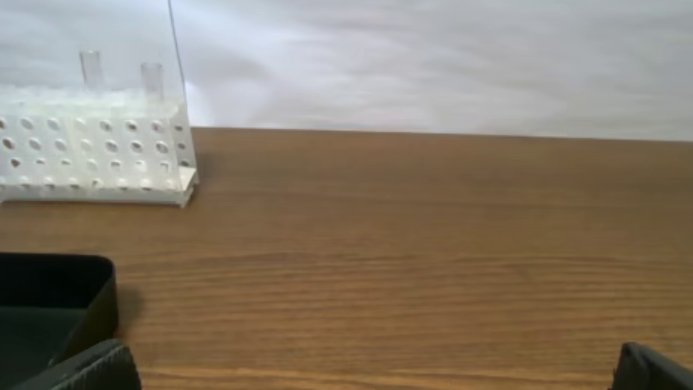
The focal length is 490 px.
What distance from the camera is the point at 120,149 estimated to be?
17.54 inches

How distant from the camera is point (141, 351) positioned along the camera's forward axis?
315 mm

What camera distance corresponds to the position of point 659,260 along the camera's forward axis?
405 millimetres

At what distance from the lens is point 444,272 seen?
1.275 feet

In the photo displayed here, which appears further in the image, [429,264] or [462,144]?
[462,144]

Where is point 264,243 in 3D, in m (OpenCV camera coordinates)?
(-0.069, 0.042, 0.419)

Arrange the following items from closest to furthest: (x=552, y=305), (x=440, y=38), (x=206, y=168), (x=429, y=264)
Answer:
1. (x=552, y=305)
2. (x=429, y=264)
3. (x=206, y=168)
4. (x=440, y=38)

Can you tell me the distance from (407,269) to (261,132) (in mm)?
308

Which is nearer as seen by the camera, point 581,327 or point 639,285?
point 581,327

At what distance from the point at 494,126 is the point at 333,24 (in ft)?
0.776

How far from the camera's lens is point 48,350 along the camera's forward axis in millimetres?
312

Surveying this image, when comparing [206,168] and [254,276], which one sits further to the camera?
[206,168]

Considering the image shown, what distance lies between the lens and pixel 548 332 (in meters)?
0.332

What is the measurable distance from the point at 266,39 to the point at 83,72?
222mm

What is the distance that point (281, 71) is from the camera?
0.598m

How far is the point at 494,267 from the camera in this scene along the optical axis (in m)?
0.395

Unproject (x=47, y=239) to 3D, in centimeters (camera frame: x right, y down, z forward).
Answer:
(-25.1, 3.8, 42.3)

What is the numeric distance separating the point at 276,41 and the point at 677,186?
0.480m

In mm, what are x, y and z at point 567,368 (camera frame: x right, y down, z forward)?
(144, 113, 304)

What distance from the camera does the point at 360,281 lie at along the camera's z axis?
379mm

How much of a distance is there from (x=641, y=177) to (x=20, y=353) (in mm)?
596

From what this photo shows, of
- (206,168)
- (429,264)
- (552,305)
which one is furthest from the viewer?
(206,168)

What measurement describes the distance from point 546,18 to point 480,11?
3.03 inches
